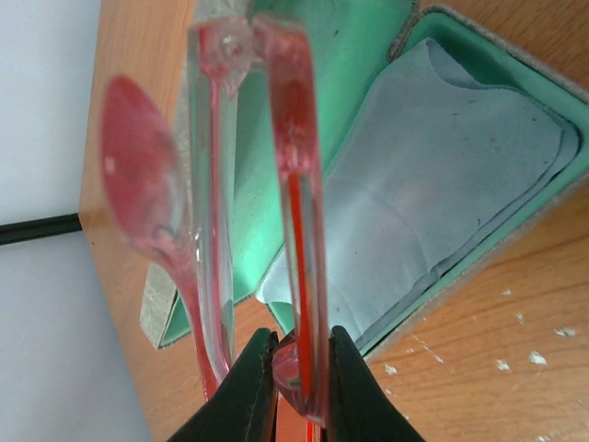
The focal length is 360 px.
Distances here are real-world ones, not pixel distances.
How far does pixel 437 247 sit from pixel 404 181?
1.04 inches

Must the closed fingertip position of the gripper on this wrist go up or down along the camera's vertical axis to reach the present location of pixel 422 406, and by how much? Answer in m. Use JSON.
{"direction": "down", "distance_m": 0.048}

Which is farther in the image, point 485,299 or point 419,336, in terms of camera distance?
point 419,336

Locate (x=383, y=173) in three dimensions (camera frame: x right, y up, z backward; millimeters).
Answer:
(34, 18, -138)

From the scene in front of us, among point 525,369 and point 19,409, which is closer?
point 525,369

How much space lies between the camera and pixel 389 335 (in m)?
0.149

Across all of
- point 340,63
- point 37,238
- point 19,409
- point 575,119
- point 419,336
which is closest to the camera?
point 575,119

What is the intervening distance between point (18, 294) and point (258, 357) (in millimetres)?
758

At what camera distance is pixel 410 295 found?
0.137 meters

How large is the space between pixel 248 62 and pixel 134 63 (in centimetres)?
29.2

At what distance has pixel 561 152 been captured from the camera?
0.308ft

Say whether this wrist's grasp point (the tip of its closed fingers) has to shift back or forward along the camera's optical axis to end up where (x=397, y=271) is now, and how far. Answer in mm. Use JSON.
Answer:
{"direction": "forward", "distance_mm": 48}

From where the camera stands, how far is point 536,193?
0.321 ft

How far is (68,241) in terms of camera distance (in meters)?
0.721

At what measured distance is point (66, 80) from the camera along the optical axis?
0.464m

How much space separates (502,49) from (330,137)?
2.43 inches

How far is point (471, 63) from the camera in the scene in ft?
0.362

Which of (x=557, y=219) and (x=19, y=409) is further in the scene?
(x=19, y=409)

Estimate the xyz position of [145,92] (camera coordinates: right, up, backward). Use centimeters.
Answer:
(-13.5, 11.6, -32.7)

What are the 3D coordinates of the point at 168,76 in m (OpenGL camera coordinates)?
(-0.099, 0.113, -0.284)

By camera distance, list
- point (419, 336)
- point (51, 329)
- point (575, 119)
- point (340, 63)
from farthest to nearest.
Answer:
point (51, 329)
point (419, 336)
point (340, 63)
point (575, 119)

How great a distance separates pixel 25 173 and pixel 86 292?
248mm

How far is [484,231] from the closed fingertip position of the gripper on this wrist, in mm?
66

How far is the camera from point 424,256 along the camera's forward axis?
0.432 feet

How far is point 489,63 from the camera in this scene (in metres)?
0.106

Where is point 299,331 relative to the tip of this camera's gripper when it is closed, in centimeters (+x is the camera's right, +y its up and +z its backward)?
(0.0, 0.7, 1.2)

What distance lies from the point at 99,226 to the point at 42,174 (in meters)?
0.137
